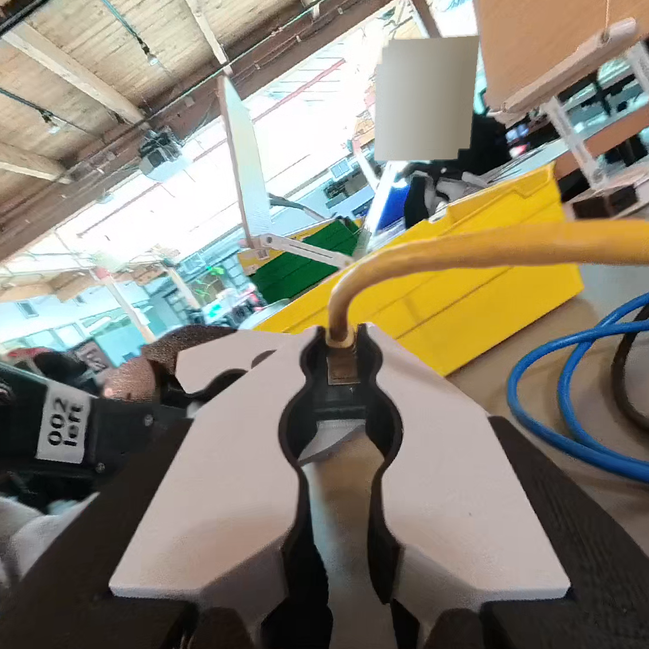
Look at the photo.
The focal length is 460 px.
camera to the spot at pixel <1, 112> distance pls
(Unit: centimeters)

The spot at pixel <1, 112> lies at roughly 469.5 cm from the camera.

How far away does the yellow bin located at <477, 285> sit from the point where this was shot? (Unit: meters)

The estimated depth of the yellow bin located at <477, 285> from the camera is 0.354 m.

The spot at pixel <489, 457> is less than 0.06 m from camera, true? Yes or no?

no

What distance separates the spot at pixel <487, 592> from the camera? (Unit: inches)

From where the picture was taken, the spot at pixel <487, 592> is about 2.3 in away.

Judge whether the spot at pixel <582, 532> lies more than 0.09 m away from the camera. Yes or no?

no

